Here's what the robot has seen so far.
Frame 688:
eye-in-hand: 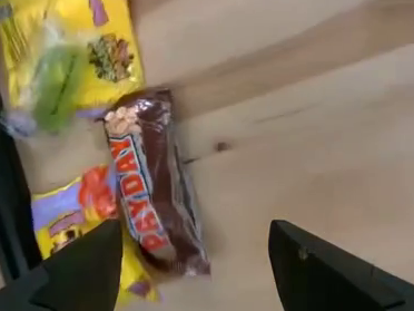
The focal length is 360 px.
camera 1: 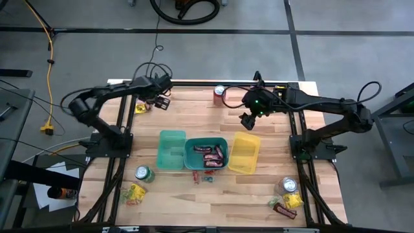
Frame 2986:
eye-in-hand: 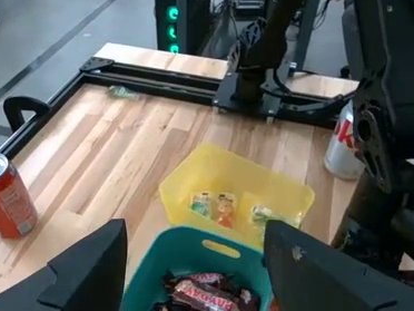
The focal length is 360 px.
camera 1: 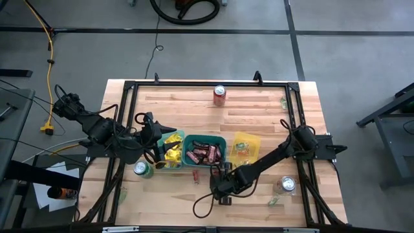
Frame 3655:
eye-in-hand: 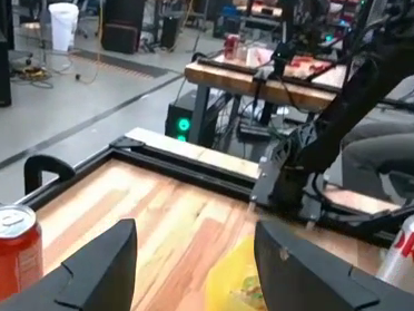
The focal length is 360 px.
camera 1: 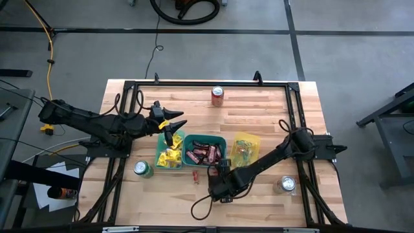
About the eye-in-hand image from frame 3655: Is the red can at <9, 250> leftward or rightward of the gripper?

left

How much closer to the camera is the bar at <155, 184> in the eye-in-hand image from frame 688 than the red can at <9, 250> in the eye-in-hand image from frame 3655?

19.6 cm

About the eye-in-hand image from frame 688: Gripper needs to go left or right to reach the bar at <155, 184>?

left

